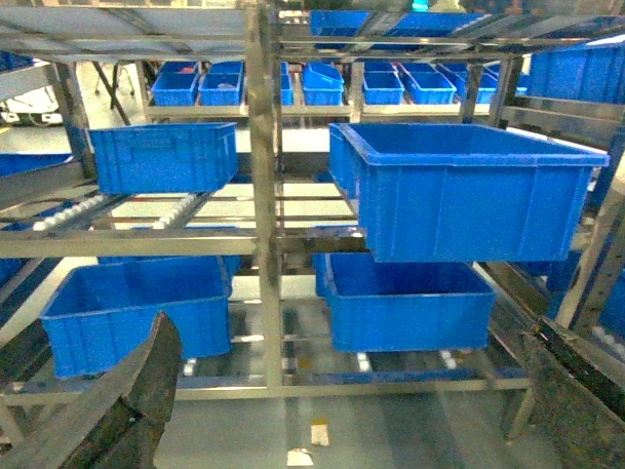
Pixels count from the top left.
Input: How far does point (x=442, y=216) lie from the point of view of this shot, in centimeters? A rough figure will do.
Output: 62 cm
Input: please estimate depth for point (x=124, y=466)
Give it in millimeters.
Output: 79 mm
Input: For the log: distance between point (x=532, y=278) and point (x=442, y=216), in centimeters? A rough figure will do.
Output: 86 cm
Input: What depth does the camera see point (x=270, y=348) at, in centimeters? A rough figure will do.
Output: 93 cm
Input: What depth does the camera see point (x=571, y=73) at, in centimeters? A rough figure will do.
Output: 122 cm
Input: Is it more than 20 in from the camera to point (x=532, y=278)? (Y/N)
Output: Y
